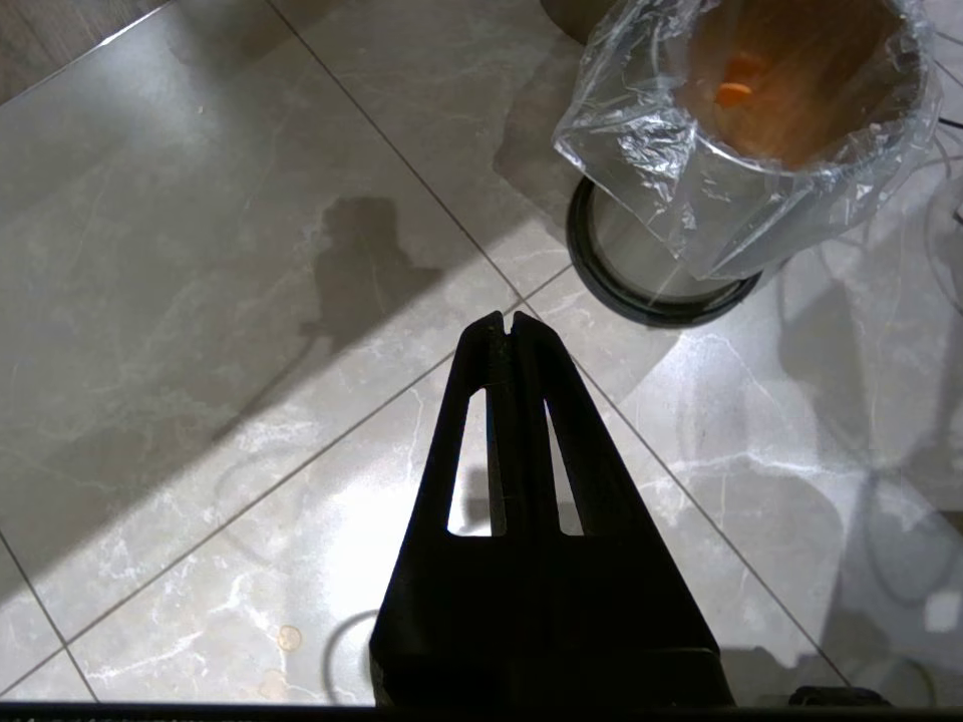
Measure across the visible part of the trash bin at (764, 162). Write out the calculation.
Real span ≈ 23.6 cm
Edge pixels: (574, 162), (914, 162)
Span in pixels = 914 - 574 = 340 px
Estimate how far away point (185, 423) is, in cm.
71.5
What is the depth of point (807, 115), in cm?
57.5
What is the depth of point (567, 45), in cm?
83.5
